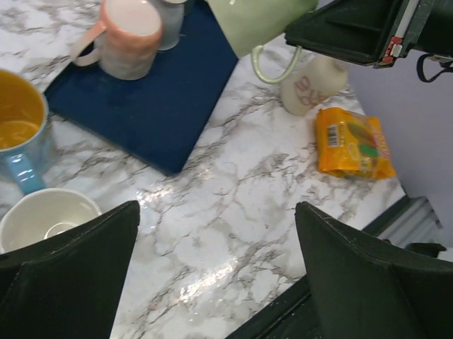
Which side border of the image, right or left, has less space between it and the mug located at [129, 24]?
A. right
B. left
-> B
Suppose the image is mirrored across its horizontal midline. Is the mug then right or left of centre?
A. left
B. right
-> A
